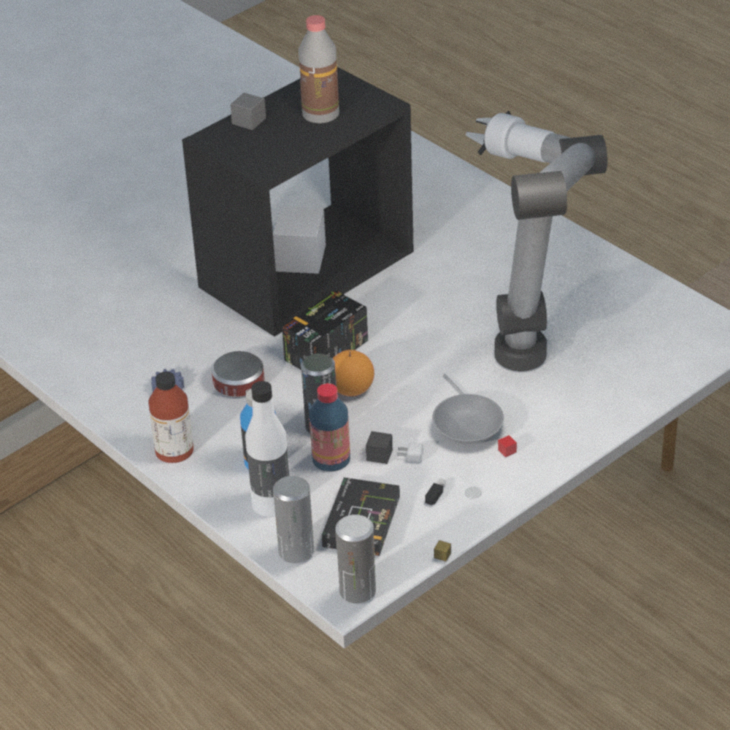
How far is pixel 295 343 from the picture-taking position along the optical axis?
124.32 inches

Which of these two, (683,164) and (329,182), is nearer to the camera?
(329,182)

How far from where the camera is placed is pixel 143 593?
4.013 meters

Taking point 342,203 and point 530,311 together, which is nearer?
point 530,311

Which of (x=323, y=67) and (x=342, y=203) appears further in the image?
(x=342, y=203)

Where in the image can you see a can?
[236,373]

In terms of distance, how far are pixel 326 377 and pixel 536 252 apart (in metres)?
0.374

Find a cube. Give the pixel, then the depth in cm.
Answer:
(442, 550), 282.7 cm

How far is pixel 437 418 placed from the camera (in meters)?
3.055

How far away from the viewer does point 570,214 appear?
16.421 feet

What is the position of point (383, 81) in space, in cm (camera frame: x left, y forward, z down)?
(-5.3, 553.9, -81.2)

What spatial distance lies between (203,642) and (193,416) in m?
0.930

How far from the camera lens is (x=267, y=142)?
3.160 m

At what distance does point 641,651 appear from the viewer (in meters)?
3.846

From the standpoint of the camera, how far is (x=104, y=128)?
3777mm

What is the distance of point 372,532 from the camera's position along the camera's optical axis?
2.708 metres

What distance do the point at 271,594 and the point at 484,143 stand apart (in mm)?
1131

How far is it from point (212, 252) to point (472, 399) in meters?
0.531

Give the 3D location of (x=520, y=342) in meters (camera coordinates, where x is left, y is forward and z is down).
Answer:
(-0.253, 3.145, -0.037)
